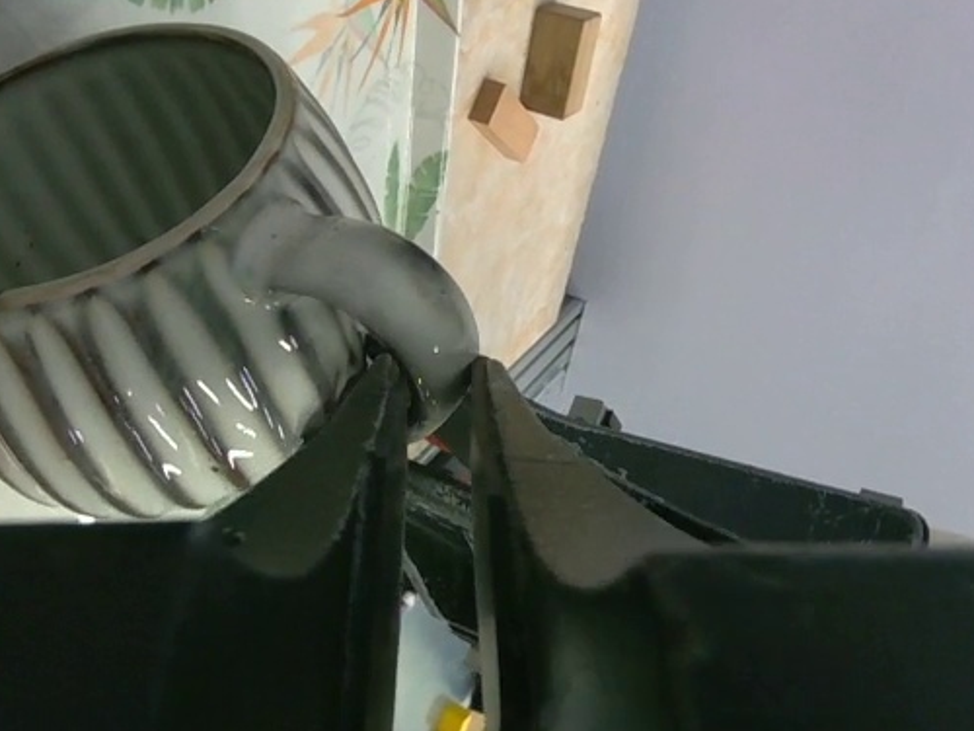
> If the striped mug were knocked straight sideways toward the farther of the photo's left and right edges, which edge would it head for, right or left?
Right.
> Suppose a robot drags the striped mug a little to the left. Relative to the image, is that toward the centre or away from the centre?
Away from the centre.
